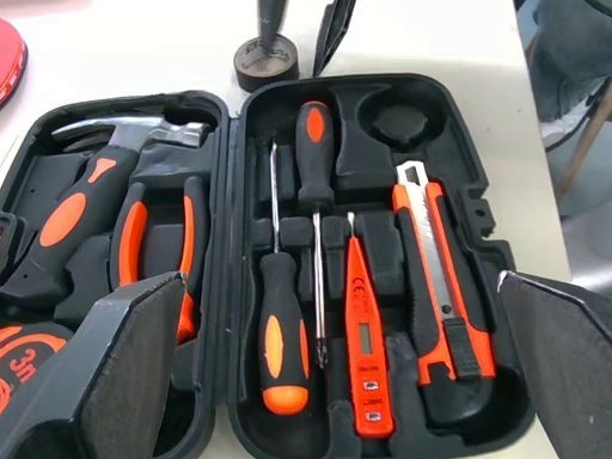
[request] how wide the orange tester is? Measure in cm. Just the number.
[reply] 1.8
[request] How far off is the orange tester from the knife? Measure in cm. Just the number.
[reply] 5.1
